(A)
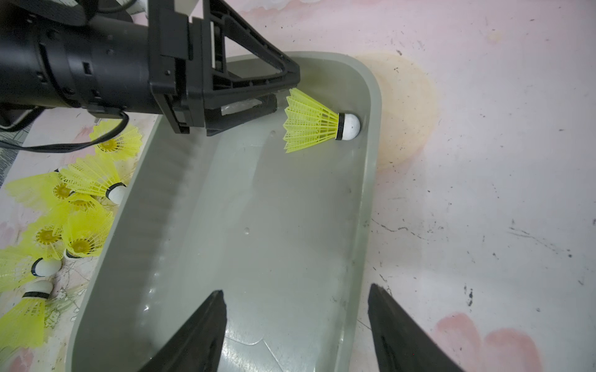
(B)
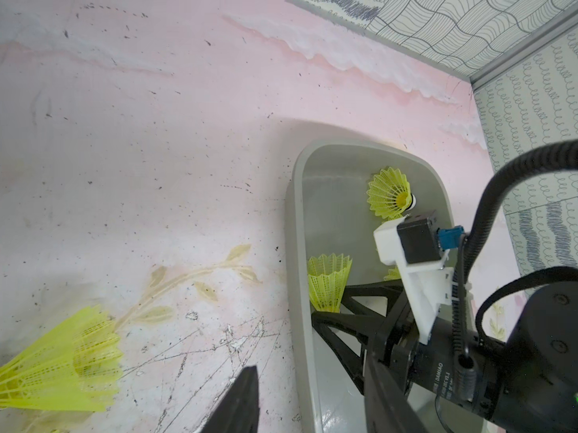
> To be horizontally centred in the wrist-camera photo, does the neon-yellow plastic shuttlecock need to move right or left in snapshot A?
right
